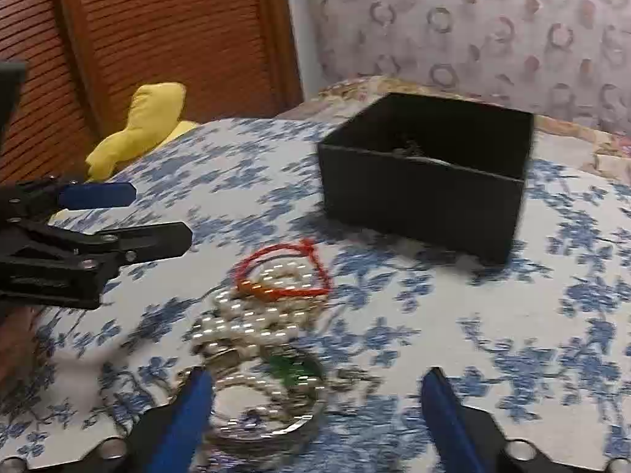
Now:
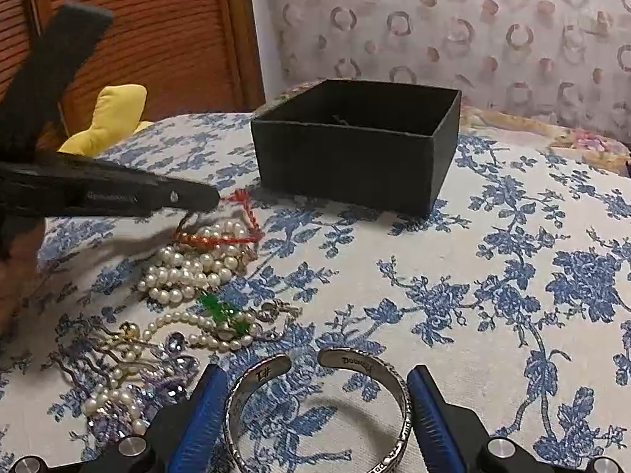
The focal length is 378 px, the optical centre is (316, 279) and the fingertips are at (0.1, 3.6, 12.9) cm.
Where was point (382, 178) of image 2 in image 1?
[464, 219]
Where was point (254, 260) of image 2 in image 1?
[324, 312]
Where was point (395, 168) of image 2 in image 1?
[479, 211]
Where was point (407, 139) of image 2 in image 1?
[495, 181]
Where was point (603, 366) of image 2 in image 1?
out of view
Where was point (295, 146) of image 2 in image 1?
[367, 176]
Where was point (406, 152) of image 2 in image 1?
[493, 195]
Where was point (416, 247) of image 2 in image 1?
[498, 301]
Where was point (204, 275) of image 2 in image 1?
[268, 331]
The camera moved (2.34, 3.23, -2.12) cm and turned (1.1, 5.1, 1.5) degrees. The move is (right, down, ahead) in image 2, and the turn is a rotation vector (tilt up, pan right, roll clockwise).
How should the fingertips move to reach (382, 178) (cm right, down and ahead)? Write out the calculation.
Same point in image 1: (464, 219)
Lens distortion: small
With the camera's turn undone = (464, 219) rotated by (-1.1, -5.1, -1.5) degrees = (425, 225)
Shift in y = 225 − 178 = 47 px
Pixels from centre = 225 − 279 = -54 px
Depth = (focal length × move down − pixels from centre × move ahead) ÷ shift = (378 × 3.23 − (-54) × (-2.12)) ÷ 47 = (1220.94 − 114.48) ÷ 47 = 1106.46 ÷ 47 = 23.5 cm
Right of the camera ≈ 4.2 cm
Down from the camera ≈ -6.6 cm
Offset = (right, down, depth) − fingertips = (4.2, -6.6, 23.5) − (0.1, 3.6, 12.9) = (4.1, -10.2, 10.6) cm
Between the fingers? no
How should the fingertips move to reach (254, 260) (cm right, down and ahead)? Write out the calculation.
Same point in image 1: (324, 312)
Lens distortion: small
With the camera's turn undone = (324, 312) rotated by (-1.1, -5.1, -1.5) degrees = (291, 320)
Shift in y = 320 − 260 = 60 px
Pixels from centre = 320 − 279 = 41 px
Depth = (focal length × move down − pixels from centre × move ahead) ÷ shift = (378 × 3.23 − 41 × (-2.12)) ÷ 60 = (1220.94 − (-86.92)) ÷ 60 = 1307.86 ÷ 60 = 21.8 cm
Right of the camera = (x − centre x) × depth ÷ focal length = (254 − 316) × 21.8 ÷ 378 = -3.6 cm
Down from the camera = (y − centre y) × depth ÷ focal length = (260 − 279) × 21.8 ÷ 378 = -1.1 cm
Offset = (right, down, depth) − fingertips = (-3.6, -1.1, 21.8) − (0.1, 3.6, 12.9) = (-3.7, -4.7, 8.9) cm
Between the fingers? no
